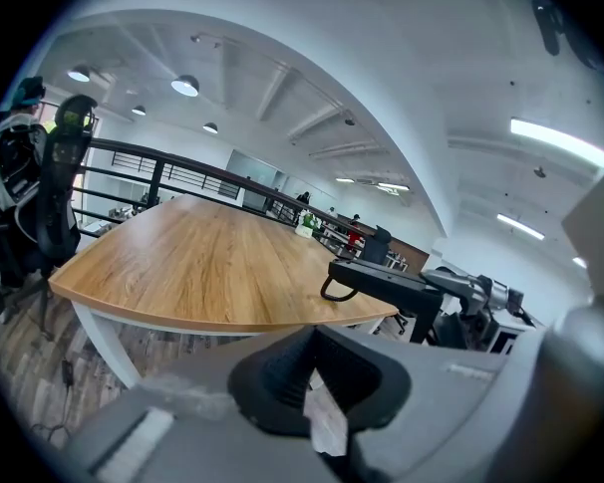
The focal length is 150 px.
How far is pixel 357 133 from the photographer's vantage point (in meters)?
3.280

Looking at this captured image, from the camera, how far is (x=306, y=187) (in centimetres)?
581.2

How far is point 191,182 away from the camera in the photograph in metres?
4.404

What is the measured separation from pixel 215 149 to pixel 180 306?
5998mm

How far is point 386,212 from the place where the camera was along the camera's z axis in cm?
482.6

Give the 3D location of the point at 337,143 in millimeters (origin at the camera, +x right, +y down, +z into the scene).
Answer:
(1082, -3086, 4225)

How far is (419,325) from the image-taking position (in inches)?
6.23

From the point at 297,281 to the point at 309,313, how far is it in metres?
0.137

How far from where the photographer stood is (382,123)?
4.283ft

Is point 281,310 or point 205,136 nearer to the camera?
point 281,310

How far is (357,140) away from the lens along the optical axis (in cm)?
358.2

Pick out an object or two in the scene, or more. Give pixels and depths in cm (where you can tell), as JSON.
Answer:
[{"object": "tabletop", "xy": [196, 258], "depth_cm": 34.8}, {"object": "telephone", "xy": [400, 284]}]

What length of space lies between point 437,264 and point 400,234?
1.525 metres

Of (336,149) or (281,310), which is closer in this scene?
(281,310)

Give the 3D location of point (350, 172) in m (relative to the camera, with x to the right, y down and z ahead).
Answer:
(1.759, -2.555, 5.154)

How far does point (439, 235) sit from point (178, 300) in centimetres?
564.6

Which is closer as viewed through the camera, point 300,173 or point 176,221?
point 176,221

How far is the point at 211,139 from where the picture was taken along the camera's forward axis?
421.5 cm
